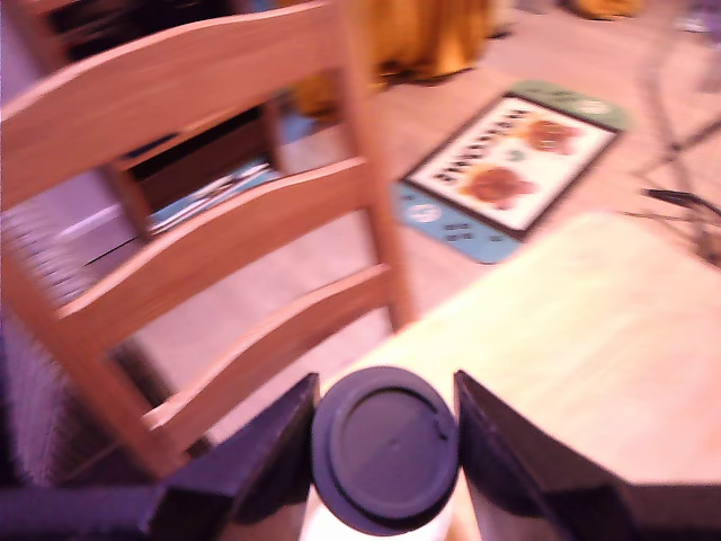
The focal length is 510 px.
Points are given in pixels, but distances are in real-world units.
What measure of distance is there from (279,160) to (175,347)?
0.54m

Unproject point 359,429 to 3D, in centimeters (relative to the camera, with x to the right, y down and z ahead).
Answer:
(-0.1, 3.5, 11.4)

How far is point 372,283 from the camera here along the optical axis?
0.54 meters

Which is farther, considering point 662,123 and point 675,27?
point 675,27

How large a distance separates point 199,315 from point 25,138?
102.6cm

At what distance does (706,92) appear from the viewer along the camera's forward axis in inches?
67.41

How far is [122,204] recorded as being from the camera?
1.16m

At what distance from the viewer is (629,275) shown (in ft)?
1.20

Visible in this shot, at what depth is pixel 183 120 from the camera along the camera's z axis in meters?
0.35

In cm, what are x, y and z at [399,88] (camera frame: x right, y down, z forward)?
(13.2, -69.4, 189.4)

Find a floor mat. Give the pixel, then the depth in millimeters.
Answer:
[507, 158], 1580 millimeters

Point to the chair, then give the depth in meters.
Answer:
(203, 259), 0.420 meters

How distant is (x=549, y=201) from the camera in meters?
1.44

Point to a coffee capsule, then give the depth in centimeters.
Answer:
(384, 446), 11.3 centimeters

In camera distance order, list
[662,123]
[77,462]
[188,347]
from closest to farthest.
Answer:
[77,462] → [188,347] → [662,123]

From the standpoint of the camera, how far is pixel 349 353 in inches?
46.93

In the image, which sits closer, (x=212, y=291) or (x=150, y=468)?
(x=150, y=468)

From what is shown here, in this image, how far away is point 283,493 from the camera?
0.09 meters

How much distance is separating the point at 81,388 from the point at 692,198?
1510 mm

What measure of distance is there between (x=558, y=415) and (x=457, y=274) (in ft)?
3.31
